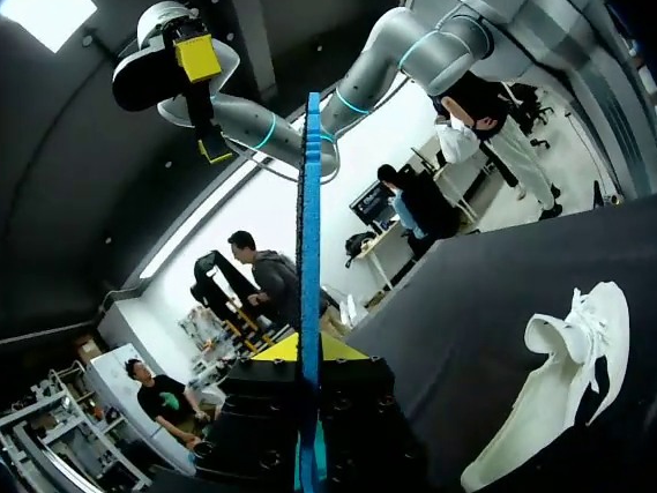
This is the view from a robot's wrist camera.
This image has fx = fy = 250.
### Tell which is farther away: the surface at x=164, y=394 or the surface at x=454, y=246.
the surface at x=164, y=394

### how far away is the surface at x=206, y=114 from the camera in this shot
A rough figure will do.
21 cm

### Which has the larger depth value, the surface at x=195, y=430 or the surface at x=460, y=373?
the surface at x=195, y=430

